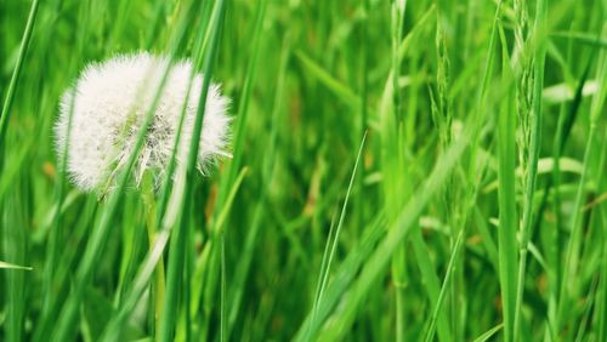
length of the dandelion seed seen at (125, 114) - 4.4 centimetres.
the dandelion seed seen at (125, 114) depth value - 29.3 centimetres.
